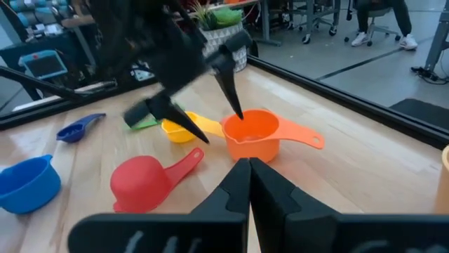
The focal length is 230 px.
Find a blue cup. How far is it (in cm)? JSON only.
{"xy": [19, 190], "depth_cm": 30.0}
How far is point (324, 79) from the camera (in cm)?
239.8
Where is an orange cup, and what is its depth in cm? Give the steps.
Position in the image: (255, 133)
Edge pixels: (267, 110), (277, 152)
Size in pixels = √((277 - 267)² + (152 - 110)²) = 43 px
Real size ≈ 6.4 cm
Depth = focal length × real size / size in pixels = 230 × 6.4 / 43 = 34.2 cm
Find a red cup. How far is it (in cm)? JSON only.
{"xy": [144, 182], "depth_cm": 28.6}
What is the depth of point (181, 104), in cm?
54.4
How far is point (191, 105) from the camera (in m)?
0.528
